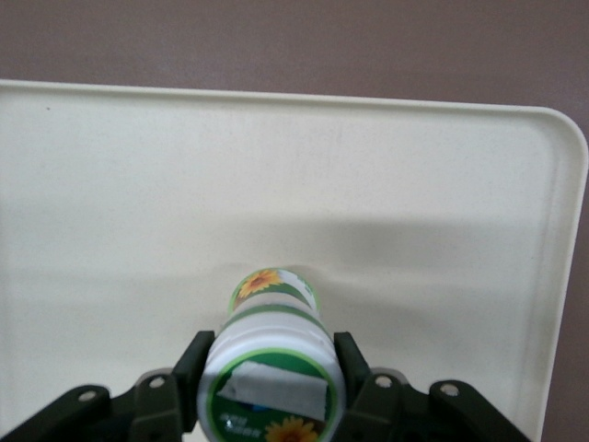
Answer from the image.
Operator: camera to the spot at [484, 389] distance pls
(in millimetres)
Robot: I'd say 247 millimetres.
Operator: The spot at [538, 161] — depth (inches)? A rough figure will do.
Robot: Estimated at 9 inches.
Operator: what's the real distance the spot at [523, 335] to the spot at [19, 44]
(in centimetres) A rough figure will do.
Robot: Somewhere around 38 centimetres.
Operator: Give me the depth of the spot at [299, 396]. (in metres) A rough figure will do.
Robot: It's 0.13 metres away.
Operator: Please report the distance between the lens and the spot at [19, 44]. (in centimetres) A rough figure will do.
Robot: I'd estimate 22 centimetres.
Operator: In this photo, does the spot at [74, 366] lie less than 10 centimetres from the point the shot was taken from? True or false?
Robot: False
